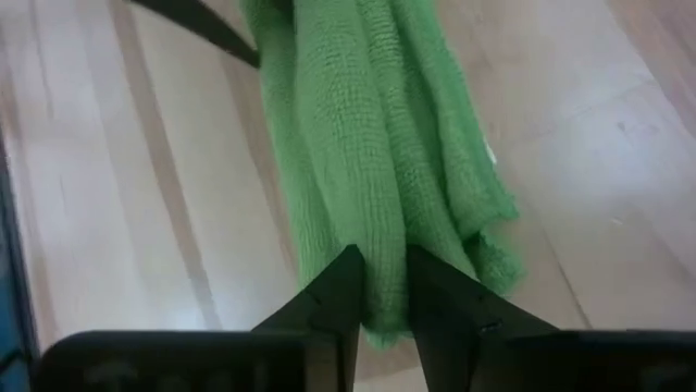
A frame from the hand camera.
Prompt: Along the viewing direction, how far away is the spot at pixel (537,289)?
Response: 11.3 cm.

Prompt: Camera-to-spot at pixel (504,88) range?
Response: 12.0 cm.

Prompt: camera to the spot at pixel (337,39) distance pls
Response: 11.6 cm.

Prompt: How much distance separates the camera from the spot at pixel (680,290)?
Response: 9.8 cm.

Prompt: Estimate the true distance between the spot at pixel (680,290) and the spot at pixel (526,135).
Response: 6.0 cm.

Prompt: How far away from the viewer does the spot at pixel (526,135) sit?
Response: 11.6 cm.

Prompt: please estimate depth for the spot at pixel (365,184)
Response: 10.4 cm.

